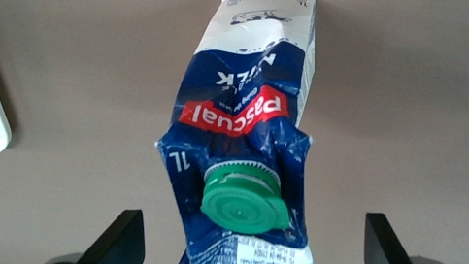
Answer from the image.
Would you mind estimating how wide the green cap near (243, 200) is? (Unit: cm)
3.0 cm
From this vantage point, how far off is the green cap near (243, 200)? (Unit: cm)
14.1 cm
